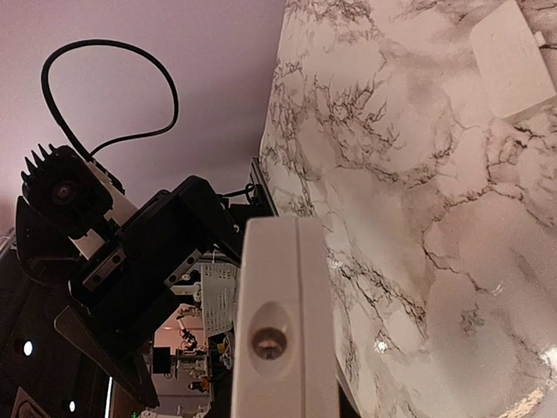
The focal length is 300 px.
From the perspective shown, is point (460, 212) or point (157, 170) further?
point (157, 170)

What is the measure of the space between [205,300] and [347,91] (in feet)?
2.588

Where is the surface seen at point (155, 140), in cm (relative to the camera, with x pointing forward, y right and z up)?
(64.1, -26.6, 15.1)

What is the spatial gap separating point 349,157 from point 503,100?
16.5 cm

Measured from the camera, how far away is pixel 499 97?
0.353 feet

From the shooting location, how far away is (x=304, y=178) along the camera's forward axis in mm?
380

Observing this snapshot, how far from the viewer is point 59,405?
100.16 inches

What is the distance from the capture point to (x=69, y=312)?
14.2 centimetres

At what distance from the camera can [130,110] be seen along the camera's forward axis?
596mm

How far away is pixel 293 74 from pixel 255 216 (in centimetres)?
25.5

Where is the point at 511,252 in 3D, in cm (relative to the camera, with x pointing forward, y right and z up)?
(10.5, 10.9, -2.1)

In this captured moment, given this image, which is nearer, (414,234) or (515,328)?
(515,328)

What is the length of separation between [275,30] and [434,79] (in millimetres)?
505

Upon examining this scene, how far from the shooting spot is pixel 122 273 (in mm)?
179

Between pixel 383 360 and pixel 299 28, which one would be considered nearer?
pixel 383 360

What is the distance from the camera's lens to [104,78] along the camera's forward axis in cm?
54.8

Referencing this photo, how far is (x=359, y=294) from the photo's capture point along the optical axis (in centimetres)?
23.5

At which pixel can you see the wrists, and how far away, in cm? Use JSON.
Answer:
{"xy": [513, 57], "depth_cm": 9.5}
